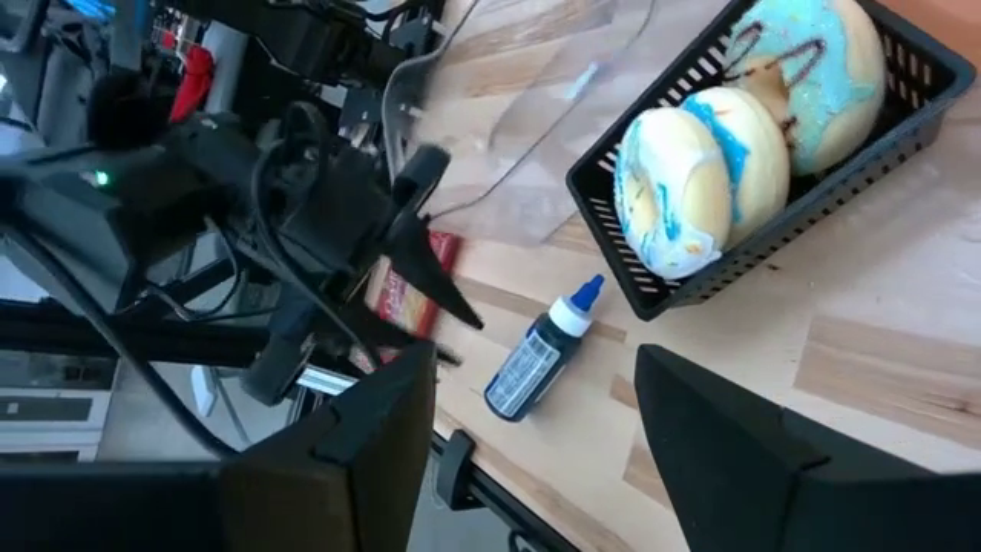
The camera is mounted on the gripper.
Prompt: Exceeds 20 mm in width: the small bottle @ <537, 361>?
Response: yes

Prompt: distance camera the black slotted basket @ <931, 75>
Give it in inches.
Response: I'd estimate 7 in.

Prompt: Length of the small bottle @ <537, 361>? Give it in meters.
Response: Around 0.12 m, longest side.

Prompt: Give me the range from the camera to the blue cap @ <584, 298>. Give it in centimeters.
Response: 33 cm, roughly.

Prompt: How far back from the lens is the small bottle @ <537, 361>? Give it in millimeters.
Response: About 338 mm from the camera.

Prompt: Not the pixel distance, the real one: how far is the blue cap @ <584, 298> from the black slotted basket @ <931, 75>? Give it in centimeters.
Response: 20 cm or so.

